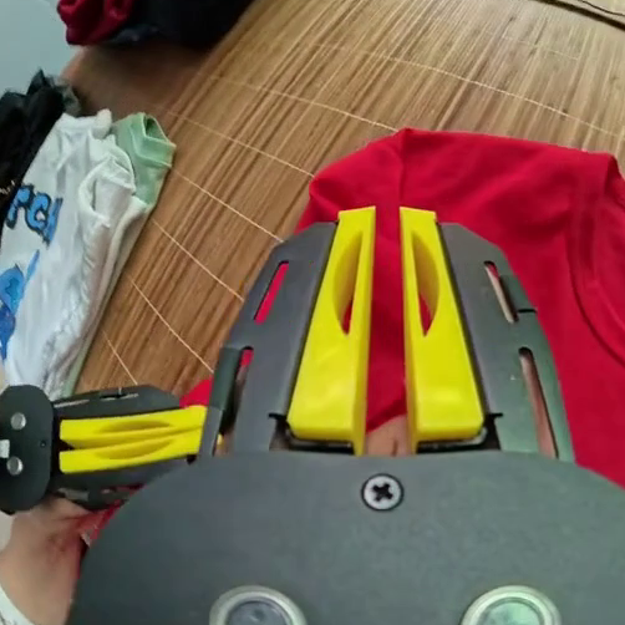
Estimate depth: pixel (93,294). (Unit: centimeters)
32.1 cm
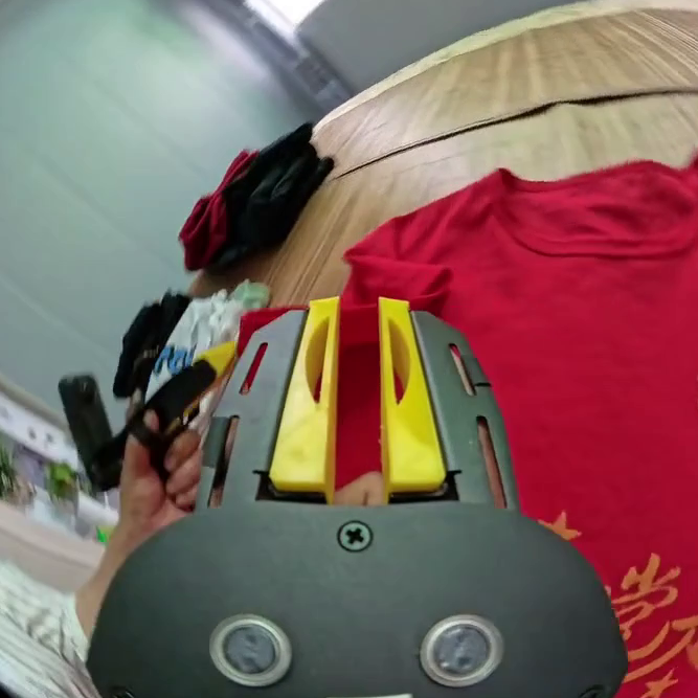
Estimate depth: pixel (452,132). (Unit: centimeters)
36.0 cm
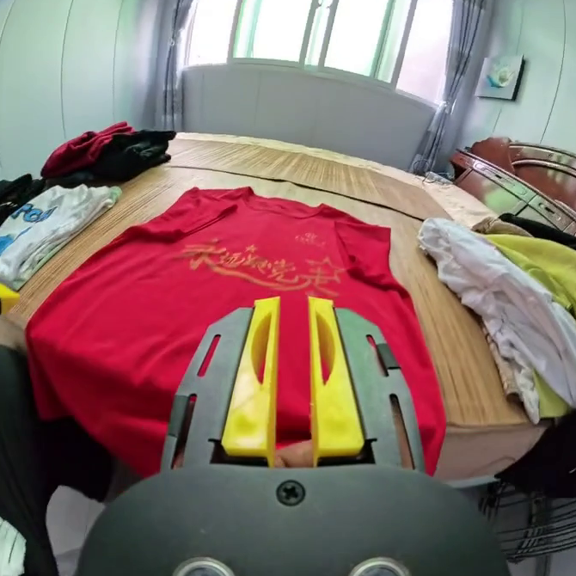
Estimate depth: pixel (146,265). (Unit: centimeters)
38.7 cm
